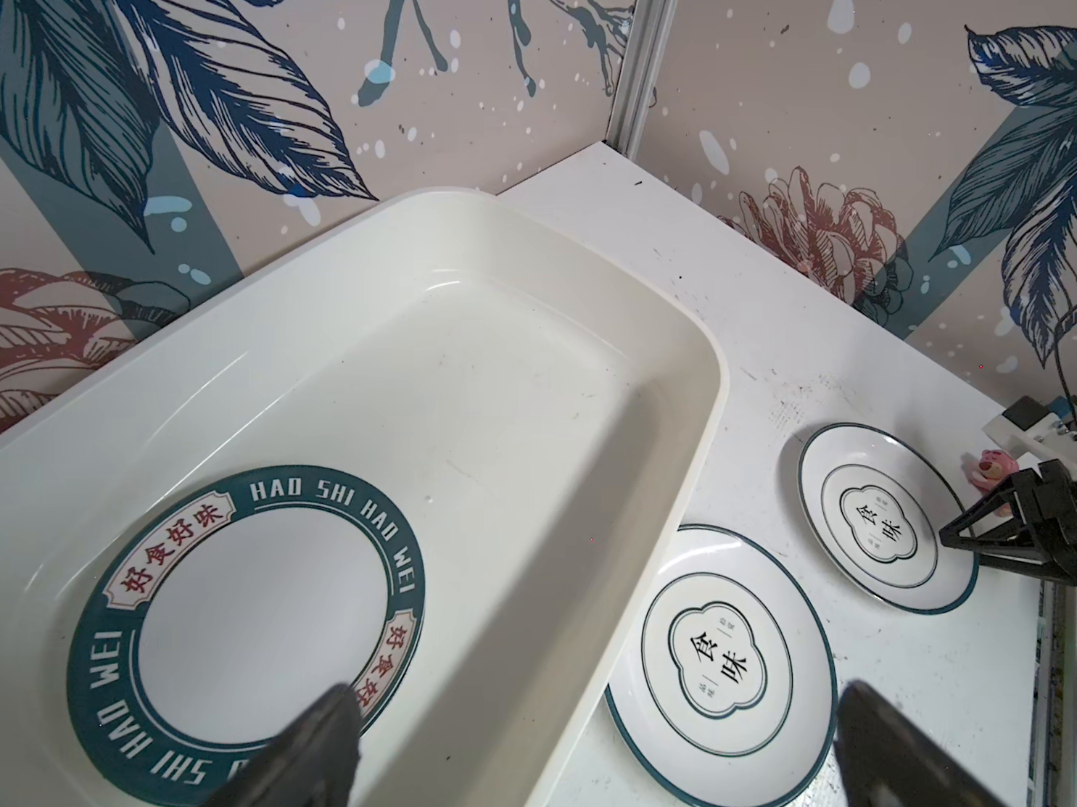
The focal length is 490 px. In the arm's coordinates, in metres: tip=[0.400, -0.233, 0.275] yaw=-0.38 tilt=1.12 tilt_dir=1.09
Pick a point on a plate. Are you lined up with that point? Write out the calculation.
Plate: at (723, 684)
Where the gripper would land if lowered vertically: (515, 777)
Gap right in the image ≈ 0.149 m
Gap up in the image ≈ 0.055 m
Image right, in the arm's axes = (cos(yaw), sin(yaw)) = (cos(-0.38), sin(-0.38)) = (0.929, -0.371)
Image up, in the arm's axes = (-sin(yaw), cos(yaw)) = (0.371, 0.929)
Move = gap right · image right + gap up · image up = 0.149 · (0.929, -0.371) + 0.055 · (0.371, 0.929) = (0.159, -0.004) m
New position = tip + move = (0.400, -0.233) + (0.159, -0.004) = (0.559, -0.237) m
Length of the move = √(0.159² + (-0.004)²) = 0.159 m
Lined up (within 0.02 m)? 0.159 ≥ 0.02, so no
